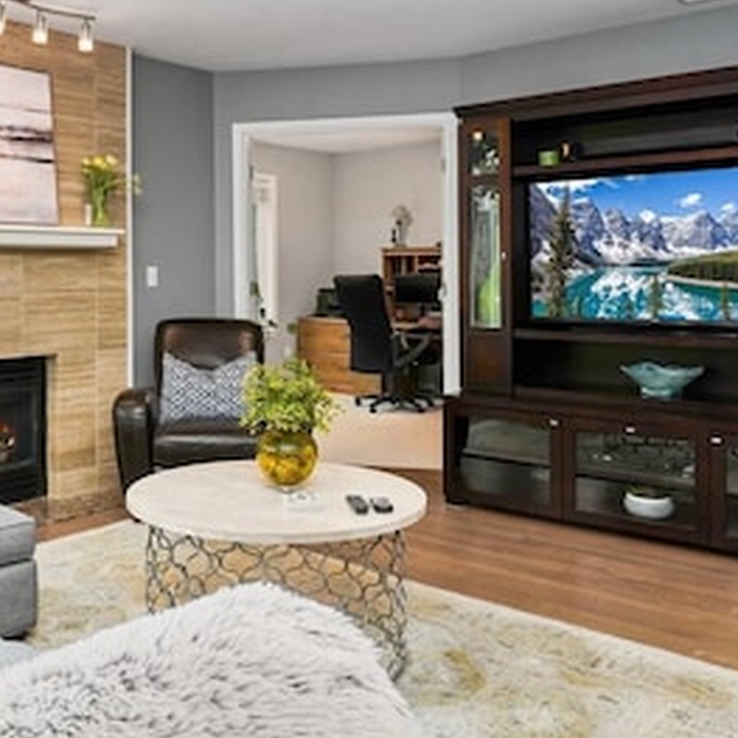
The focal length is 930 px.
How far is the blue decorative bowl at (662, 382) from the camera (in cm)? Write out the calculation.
Edge pixels: (620, 368), (703, 375)
True span ≈ 38.9 cm
Span in the image = √((703 − 620)² + (375 − 368)²) = 83 px
Distance = focal length × true span / span in the image = 930 × 38.9 / 83 = 435.9 cm
